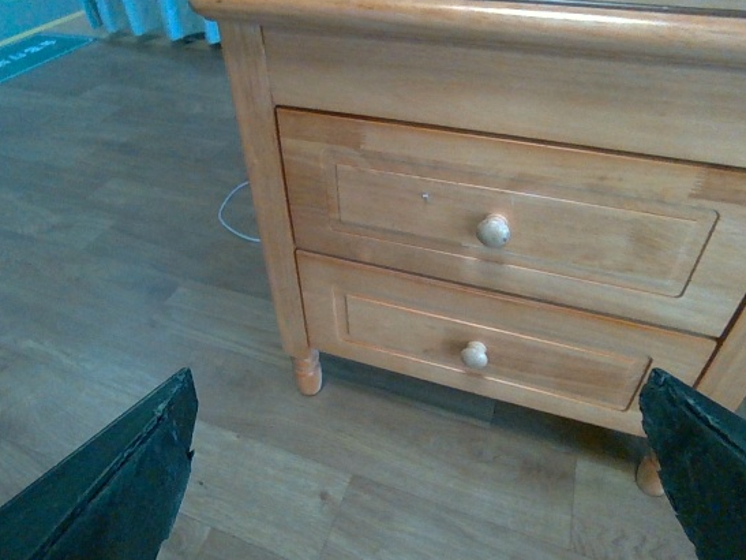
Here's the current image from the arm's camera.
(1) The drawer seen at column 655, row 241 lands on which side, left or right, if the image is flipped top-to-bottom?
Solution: right
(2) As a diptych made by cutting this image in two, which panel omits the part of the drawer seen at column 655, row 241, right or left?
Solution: left
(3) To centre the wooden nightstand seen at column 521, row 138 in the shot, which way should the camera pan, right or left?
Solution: right
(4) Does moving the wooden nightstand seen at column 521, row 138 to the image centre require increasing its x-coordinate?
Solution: no
